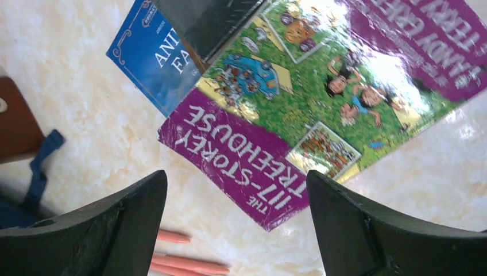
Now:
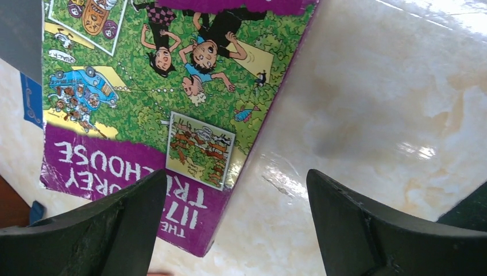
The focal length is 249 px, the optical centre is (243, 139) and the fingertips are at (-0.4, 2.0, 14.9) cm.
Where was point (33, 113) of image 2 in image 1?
[119, 53]
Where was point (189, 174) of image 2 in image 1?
[303, 169]
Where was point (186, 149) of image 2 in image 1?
[313, 151]
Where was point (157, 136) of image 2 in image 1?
[294, 133]
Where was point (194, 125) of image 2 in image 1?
[332, 137]
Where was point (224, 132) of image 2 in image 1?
[353, 150]
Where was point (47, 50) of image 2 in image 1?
[242, 36]
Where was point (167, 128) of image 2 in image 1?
[307, 131]
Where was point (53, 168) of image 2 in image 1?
[173, 124]
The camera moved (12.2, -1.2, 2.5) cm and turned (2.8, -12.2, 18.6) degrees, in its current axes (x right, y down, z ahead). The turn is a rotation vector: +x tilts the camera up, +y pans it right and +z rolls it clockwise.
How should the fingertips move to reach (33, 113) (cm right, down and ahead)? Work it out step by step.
Same point in image 1: (119, 53)
Lens distortion: small
Corrected for the turn = (119, 53) rotated by (-2.8, 12.2, -18.6) degrees = (163, 104)
Shift in x = 163 − 33 = 130 px
Pixels from centre = 163 − 243 = -80 px
Depth = (focal length × move right − pixels from centre × move ahead) ÷ shift = (249 × 12.2 − (-80) × 2.5) ÷ 130 = (3037.8 − (-200)) ÷ 130 = 3237.8 ÷ 130 = 24.9 cm
Right of the camera ≈ -21.4 cm
Down from the camera ≈ -2.7 cm
Offset = (right, down, depth) − fingertips = (-21.4, -2.7, 24.9) − (-0.4, 2.0, 14.9) = (-21.0, -4.7, 10.0) cm
Between the fingers? no
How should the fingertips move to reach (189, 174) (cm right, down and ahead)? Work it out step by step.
Same point in image 1: (303, 169)
Lens distortion: small
Corrected for the turn = (303, 169) rotated by (-2.8, 12.2, -18.6) degrees = (372, 153)
Shift in x = 372 − 189 = 183 px
Pixels from centre = 372 − 243 = 129 px
Depth = (focal length × move right − pixels from centre × move ahead) ÷ shift = (249 × 12.2 − 129 × 2.5) ÷ 183 = (3037.8 − 322.5) ÷ 183 = 2715.3 ÷ 183 = 14.8 cm
Right of the camera = (x − centre x) × depth ÷ focal length = (189 − 243) × 14.8 ÷ 249 = -3.2 cm
Down from the camera = (y − centre y) × depth ÷ focal length = (174 − 139) × 14.8 ÷ 249 = 2.1 cm
Offset = (right, down, depth) − fingertips = (-3.2, 2.1, 14.8) − (-0.4, 2.0, 14.9) = (-2.8, 0.1, -0.1) cm
Between the fingers? maybe
